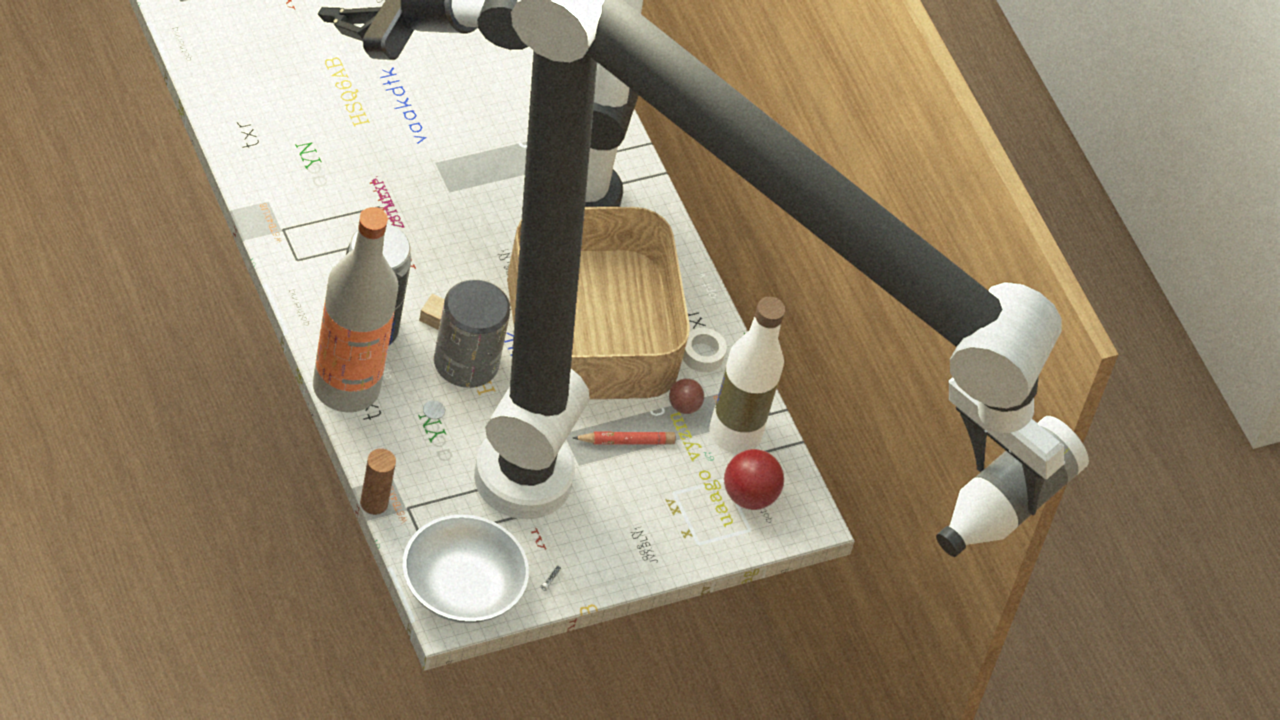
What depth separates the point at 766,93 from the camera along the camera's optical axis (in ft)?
17.919

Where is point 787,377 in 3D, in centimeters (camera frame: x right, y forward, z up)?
(18.6, 561.6, -2.2)

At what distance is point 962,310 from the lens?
14.010 ft

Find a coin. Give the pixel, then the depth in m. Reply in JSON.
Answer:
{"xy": [434, 409], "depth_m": 4.917}

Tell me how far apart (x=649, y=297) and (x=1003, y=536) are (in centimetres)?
69.5

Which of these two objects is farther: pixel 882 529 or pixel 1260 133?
pixel 1260 133

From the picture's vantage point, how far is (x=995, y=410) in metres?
4.356

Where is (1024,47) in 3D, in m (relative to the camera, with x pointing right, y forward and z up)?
(0.565, 6.530, 0.459)

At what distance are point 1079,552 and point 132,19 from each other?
1.541m

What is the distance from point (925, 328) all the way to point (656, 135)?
77.7cm

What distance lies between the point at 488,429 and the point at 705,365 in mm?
339

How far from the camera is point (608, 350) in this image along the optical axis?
4.999 m

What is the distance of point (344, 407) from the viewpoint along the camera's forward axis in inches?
192.59

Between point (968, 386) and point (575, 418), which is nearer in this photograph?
point (968, 386)

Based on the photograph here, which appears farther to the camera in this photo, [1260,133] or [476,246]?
[1260,133]

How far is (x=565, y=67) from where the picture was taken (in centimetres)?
430.2

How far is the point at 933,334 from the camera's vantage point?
5164mm

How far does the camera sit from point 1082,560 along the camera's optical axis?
600.8cm
